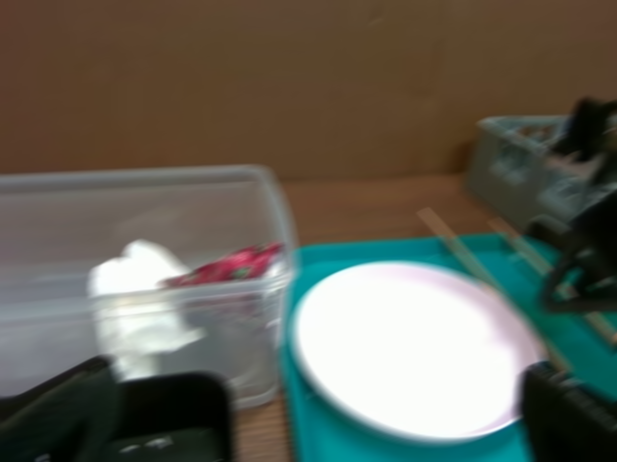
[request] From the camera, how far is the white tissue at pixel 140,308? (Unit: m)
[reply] 0.227 m
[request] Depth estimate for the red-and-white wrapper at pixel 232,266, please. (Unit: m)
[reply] 0.276 m
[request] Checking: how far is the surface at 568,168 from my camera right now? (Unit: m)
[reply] 0.289 m
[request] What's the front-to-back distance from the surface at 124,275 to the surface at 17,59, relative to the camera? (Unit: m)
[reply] 0.153 m
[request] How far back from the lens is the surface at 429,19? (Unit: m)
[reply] 0.552 m
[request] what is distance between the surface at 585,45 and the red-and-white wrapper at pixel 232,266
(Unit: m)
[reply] 0.648 m
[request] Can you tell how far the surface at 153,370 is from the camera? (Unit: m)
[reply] 0.254 m
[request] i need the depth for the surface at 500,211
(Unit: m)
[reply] 0.536 m
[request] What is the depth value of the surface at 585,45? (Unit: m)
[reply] 0.609 m
